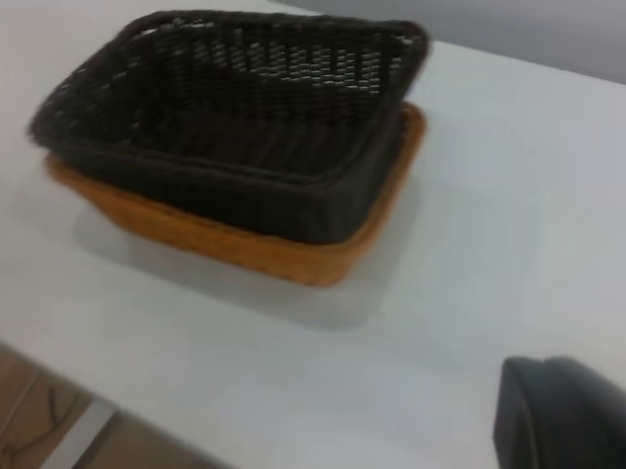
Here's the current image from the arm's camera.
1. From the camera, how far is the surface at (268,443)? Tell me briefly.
It's 0.437 meters away.
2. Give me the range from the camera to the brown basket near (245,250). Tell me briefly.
I'd say 0.470 meters.
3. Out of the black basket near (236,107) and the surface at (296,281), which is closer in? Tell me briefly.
The surface at (296,281) is closer.
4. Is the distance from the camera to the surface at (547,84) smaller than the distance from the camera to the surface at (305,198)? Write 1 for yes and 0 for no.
0
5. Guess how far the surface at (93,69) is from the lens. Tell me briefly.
0.529 meters, roughly.
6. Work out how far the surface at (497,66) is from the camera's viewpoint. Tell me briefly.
Depth: 0.681 meters.
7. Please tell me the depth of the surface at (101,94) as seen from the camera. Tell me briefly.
Estimated at 0.539 meters.
